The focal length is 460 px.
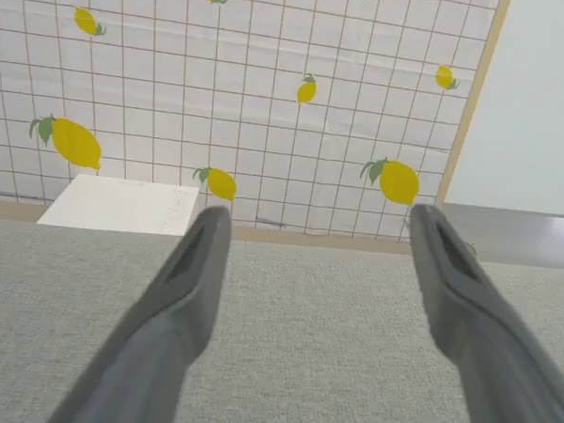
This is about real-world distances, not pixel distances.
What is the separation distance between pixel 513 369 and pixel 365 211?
85.3 centimetres

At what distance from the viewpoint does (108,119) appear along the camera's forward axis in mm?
796

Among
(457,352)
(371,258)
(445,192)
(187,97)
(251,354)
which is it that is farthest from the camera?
(445,192)

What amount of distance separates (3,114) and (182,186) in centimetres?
32.3

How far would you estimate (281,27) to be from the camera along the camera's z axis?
2.383ft

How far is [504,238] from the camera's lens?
45.23 inches

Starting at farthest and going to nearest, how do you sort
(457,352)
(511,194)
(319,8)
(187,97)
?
(511,194) > (187,97) > (319,8) > (457,352)

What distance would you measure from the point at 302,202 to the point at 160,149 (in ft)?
0.922

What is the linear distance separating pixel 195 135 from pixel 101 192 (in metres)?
0.192

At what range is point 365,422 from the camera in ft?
0.728

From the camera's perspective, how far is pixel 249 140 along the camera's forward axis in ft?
2.698

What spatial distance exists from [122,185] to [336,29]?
0.464 meters

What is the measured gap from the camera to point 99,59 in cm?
74.3

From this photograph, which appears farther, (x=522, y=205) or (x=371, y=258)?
(x=522, y=205)

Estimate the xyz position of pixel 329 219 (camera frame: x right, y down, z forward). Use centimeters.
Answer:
(9.5, 1.4, 91.4)

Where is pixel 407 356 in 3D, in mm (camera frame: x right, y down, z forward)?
(72, 83, 264)

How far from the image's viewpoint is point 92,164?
2.751ft

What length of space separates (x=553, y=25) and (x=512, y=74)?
0.401 feet

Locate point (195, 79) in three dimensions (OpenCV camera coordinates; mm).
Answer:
(-144, -222, 764)

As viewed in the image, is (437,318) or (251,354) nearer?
(437,318)

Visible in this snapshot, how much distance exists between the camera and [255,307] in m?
0.288

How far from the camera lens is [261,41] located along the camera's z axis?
0.736m
